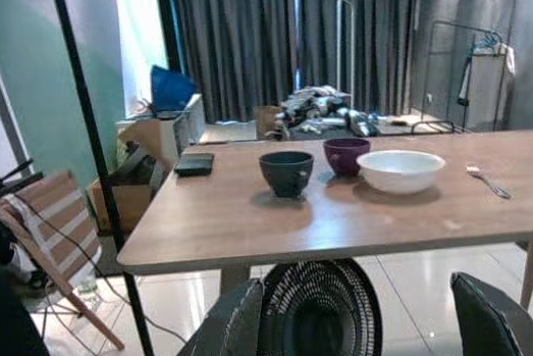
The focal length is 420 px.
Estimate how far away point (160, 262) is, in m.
0.538
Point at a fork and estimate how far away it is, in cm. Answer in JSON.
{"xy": [488, 180], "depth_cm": 81.8}
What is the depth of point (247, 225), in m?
0.633
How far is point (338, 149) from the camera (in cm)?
82.2
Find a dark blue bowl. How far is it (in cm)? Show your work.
Location: (286, 173)
Endpoints: (262, 174), (310, 174)
Size in pixels = 310 − 262 = 48 px
Actual size ≈ 8.3 cm
Depth = focal length × actual size ÷ size in pixels = 420 × 8.3 ÷ 48 = 72.6 cm
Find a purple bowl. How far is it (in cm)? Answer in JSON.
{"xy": [347, 155], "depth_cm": 82.0}
